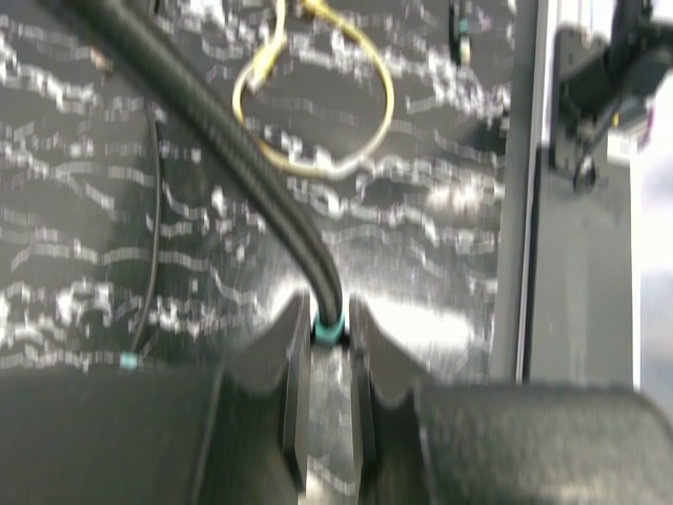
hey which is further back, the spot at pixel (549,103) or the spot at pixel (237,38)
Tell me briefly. The spot at pixel (549,103), by depth.
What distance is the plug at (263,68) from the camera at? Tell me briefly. I'd estimate 40.9 cm.
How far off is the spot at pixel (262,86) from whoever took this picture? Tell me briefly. 41.2 cm, roughly.
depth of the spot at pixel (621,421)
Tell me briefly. Close to 3.2 cm.
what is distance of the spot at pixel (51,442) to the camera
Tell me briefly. 3.0 cm from the camera.
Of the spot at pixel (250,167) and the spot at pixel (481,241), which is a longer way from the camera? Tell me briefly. The farther one is the spot at pixel (481,241).
